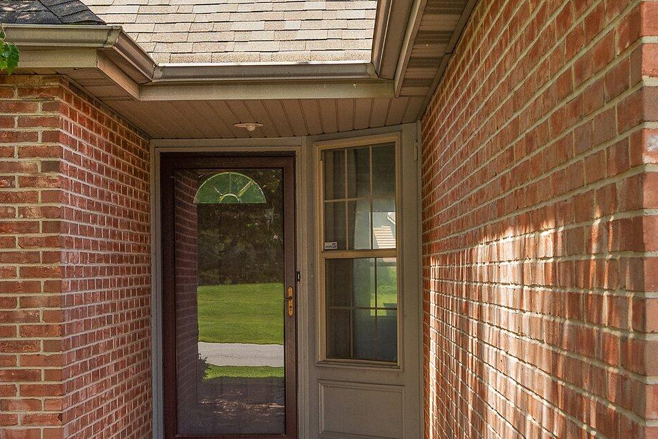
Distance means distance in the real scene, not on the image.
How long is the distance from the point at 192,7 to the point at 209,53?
2.74 feet

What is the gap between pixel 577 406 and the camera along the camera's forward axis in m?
2.29

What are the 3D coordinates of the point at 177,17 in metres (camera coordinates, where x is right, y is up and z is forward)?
(-1.06, 1.41, 6.70)

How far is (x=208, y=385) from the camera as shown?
7998mm

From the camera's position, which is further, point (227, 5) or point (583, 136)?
point (227, 5)

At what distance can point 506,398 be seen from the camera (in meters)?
3.34

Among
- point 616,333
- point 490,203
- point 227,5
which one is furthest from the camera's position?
point 227,5

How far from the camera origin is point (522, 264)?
3.04m

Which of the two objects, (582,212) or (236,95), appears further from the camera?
(236,95)

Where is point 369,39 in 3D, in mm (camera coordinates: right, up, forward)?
(271, 1189, 6278)

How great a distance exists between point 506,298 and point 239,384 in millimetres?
4985

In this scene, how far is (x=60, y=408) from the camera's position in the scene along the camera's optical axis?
5188mm

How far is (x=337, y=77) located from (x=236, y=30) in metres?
0.96

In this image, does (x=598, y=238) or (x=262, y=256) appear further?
(x=262, y=256)

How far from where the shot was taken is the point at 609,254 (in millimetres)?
2007

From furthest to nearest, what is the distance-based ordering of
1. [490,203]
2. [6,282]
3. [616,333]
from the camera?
[6,282] > [490,203] > [616,333]

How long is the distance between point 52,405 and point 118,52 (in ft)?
6.53

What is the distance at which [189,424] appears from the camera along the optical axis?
7911mm

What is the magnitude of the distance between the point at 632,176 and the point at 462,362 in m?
2.81

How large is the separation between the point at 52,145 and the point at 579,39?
366cm

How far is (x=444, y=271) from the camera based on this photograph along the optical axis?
5.40 metres

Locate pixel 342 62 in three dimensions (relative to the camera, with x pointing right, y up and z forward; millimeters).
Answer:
(86, 982, 5941)

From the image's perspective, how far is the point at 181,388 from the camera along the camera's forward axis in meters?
7.91
